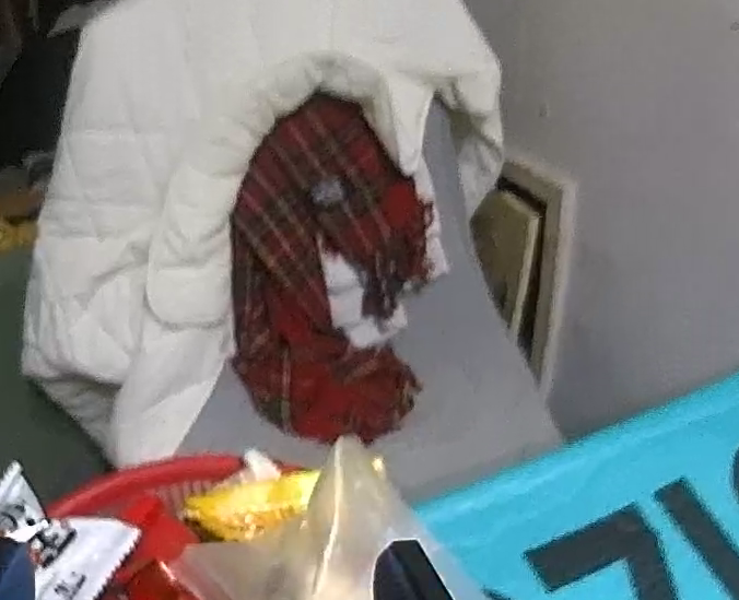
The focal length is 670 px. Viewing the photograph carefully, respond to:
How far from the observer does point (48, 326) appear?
68.6 cm

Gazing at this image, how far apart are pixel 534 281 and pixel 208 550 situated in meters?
0.867

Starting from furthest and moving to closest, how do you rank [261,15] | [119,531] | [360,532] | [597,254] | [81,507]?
[597,254] > [261,15] > [81,507] > [119,531] > [360,532]

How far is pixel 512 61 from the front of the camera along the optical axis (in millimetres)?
906

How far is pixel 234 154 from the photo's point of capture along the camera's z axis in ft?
2.225

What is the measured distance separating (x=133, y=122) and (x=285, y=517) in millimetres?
556

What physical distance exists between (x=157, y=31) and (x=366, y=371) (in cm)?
45.6

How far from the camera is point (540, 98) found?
88.0 centimetres

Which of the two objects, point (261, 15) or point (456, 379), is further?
point (456, 379)

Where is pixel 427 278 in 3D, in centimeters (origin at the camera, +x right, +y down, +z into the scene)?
(7.3, -2.7, 83.5)

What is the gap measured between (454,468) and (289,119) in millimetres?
423

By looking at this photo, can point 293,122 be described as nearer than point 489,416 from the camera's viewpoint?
Yes

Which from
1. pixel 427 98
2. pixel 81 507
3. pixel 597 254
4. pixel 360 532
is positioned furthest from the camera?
pixel 597 254

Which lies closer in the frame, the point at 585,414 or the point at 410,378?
the point at 410,378

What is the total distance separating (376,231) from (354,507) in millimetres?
626

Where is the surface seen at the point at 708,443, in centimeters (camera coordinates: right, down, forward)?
(20.2, 7.4, 35.3)

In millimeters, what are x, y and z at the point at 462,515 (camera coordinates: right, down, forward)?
(49, 103, 319)

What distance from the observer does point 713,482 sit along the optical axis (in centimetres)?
32.9

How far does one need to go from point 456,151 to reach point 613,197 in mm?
209

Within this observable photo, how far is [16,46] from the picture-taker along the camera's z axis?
253.1cm

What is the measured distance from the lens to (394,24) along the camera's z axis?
0.732 m

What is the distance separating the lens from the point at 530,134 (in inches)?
36.58

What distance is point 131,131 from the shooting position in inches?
26.35
